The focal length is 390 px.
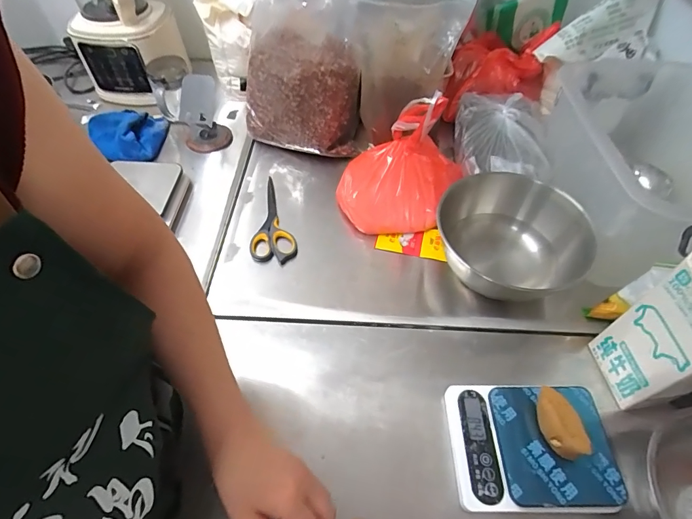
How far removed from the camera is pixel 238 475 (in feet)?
1.13

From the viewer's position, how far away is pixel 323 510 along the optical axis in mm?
364

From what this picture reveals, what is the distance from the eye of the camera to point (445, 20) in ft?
2.06

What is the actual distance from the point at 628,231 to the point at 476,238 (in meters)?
0.21

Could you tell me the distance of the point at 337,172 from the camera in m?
0.80

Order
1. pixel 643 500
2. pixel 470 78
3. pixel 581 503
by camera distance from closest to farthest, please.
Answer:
1. pixel 581 503
2. pixel 643 500
3. pixel 470 78

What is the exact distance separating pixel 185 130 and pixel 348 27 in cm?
42.1

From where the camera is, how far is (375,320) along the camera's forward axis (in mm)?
565

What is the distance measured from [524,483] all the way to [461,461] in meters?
0.07

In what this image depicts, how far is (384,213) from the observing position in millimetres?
643

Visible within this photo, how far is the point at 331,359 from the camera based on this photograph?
21.26 inches

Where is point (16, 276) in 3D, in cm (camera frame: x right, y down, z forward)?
(-15.1, 0.8, 17.9)

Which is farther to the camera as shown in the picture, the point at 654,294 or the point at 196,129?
the point at 196,129

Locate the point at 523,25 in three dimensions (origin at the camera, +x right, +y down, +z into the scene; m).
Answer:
(0.363, -0.478, 0.795)

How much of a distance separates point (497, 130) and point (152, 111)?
0.73 m

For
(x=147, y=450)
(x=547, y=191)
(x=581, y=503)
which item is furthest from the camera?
(x=547, y=191)

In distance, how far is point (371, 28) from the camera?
63.7 centimetres

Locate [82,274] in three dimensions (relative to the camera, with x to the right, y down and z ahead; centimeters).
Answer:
(-13.8, 0.8, 20.4)

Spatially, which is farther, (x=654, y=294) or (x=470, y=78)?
(x=470, y=78)

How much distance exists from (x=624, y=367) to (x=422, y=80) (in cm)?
53.9

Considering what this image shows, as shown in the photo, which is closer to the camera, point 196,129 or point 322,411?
point 322,411

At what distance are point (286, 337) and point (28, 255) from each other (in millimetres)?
401

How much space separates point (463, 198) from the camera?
1.989 ft
